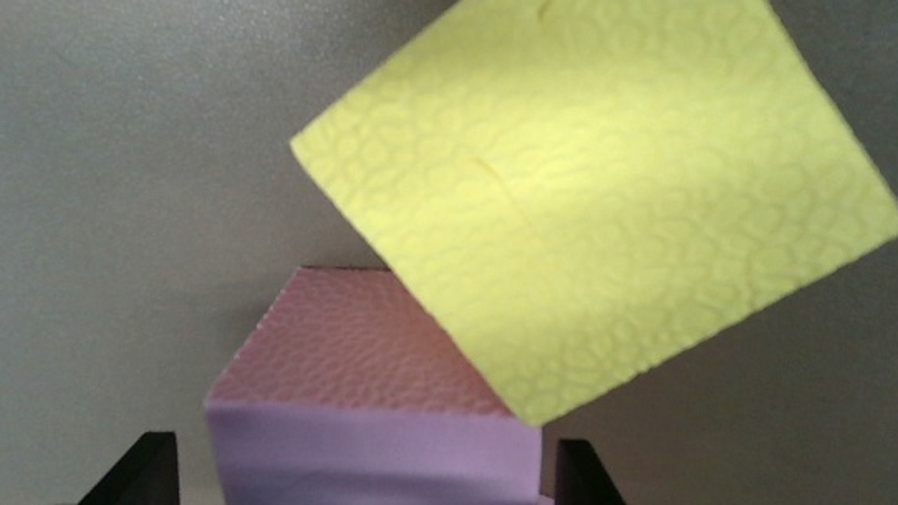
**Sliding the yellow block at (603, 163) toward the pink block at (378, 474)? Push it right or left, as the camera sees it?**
Left.

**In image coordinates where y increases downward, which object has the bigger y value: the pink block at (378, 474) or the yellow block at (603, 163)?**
The pink block.

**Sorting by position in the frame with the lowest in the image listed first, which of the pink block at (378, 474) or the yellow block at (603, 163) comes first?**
The pink block.

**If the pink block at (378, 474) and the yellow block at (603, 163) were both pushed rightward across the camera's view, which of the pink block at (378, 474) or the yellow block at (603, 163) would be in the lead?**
The yellow block.

